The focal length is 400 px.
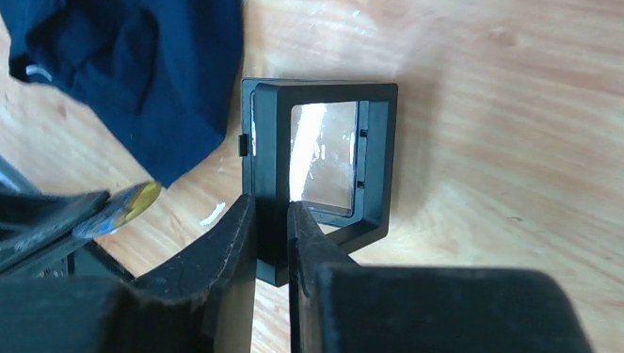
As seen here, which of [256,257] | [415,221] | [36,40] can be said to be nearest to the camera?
[256,257]

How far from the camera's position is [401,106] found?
7.15 inches

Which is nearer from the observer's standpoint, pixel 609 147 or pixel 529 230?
pixel 609 147

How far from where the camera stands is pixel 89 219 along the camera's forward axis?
181mm

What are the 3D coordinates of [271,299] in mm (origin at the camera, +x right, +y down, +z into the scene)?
(-26, 79, 262)

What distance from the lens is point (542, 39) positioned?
146 millimetres

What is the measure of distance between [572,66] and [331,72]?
0.098 m

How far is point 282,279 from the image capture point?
0.463ft

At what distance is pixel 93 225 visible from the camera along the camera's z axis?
0.178 metres

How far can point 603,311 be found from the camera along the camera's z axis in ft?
0.524

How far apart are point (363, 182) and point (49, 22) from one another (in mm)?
210

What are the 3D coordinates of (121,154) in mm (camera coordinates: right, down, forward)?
(-156, -18, 322)

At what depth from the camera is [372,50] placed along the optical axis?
0.598 ft

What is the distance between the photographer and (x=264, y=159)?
0.130 m

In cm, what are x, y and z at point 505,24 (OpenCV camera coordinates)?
(7.2, -5.7, 15.1)

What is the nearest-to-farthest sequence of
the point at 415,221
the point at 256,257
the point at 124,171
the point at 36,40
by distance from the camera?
the point at 256,257 < the point at 415,221 < the point at 36,40 < the point at 124,171

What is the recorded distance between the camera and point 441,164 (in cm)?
17.8

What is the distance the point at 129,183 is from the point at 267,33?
0.190 meters

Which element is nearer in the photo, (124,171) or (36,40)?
(36,40)

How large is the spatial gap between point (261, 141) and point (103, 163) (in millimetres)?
271

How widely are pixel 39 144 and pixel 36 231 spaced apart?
0.294 meters

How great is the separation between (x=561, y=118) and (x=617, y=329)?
0.269ft

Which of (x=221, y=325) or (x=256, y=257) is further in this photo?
(x=256, y=257)
